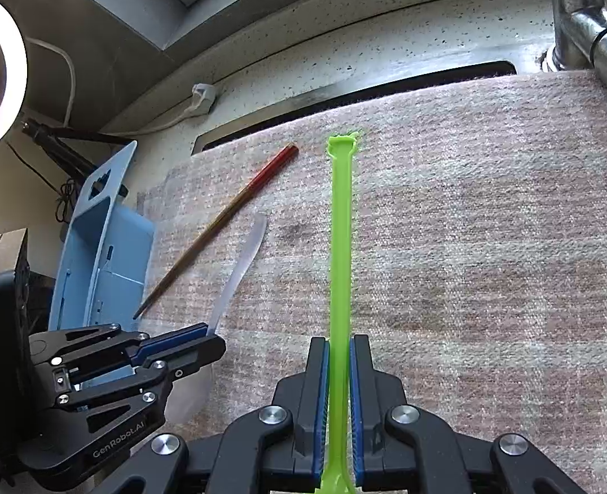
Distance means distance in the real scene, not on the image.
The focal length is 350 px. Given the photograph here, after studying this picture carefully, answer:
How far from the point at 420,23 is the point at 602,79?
194 millimetres

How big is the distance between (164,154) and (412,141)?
37.0 centimetres

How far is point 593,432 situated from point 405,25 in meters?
0.349

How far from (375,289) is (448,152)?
0.282 ft

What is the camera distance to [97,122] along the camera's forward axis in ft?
1.783

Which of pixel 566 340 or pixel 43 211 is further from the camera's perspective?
pixel 43 211

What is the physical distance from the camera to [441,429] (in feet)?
0.229

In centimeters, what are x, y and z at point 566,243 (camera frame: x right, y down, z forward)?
(12.1, -0.2, 12.8)

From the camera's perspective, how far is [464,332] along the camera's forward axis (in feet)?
0.480

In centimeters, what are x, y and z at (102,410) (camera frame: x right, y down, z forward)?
(-10.3, 8.0, 14.0)

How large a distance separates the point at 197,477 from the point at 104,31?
1.658 ft

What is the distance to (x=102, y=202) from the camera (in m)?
0.333

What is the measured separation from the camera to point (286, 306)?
0.693 feet

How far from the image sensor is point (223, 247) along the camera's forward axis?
0.856ft

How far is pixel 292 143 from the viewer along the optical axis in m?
0.253

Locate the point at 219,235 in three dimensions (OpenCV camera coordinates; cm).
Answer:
(-6.6, -0.9, 26.8)

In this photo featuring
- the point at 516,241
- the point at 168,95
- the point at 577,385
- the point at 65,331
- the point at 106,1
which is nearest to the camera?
the point at 577,385

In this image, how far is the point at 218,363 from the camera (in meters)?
0.231

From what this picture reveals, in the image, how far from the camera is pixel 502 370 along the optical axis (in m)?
0.129

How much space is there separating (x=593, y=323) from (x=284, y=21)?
0.386 metres

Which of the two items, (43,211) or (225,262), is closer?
(225,262)

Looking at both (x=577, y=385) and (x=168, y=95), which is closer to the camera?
(x=577, y=385)

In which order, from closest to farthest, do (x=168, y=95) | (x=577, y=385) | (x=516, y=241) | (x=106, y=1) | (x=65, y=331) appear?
(x=577, y=385) → (x=516, y=241) → (x=65, y=331) → (x=106, y=1) → (x=168, y=95)
